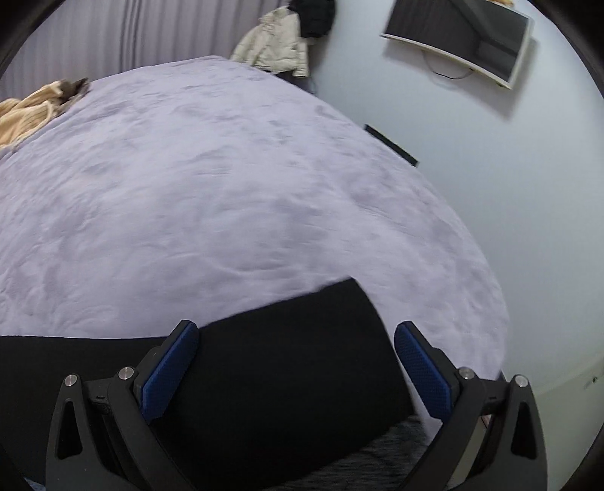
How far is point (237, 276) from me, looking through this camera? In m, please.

0.131 meters

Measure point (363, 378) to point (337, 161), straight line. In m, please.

0.250 meters

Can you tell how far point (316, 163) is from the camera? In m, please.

0.257 meters

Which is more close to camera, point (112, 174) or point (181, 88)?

Point (112, 174)

